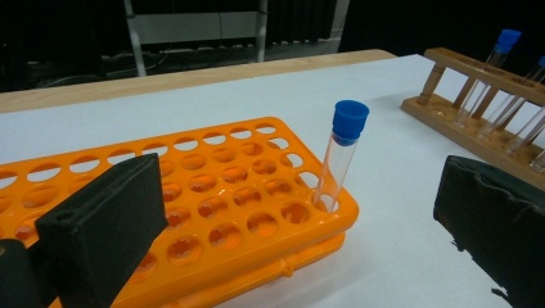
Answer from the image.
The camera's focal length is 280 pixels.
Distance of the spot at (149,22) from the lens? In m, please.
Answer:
The depth is 1.475 meters.
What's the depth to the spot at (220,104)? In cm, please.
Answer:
About 35.9 centimeters from the camera.
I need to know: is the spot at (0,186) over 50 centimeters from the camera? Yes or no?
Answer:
No
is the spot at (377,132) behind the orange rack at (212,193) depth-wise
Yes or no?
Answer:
Yes
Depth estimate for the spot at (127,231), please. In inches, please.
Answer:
Estimated at 2.7 inches.
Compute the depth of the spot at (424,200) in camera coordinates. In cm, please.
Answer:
It's roughly 25.9 centimeters from the lens.
